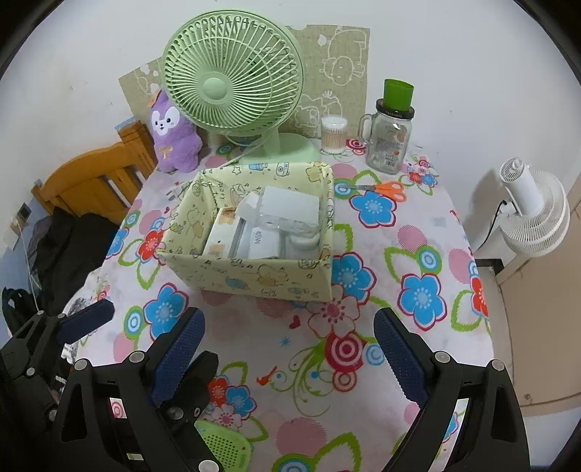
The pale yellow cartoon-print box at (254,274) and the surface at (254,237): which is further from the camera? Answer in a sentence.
Of the pale yellow cartoon-print box at (254,274) and the surface at (254,237), the one farther from the camera is the surface at (254,237).
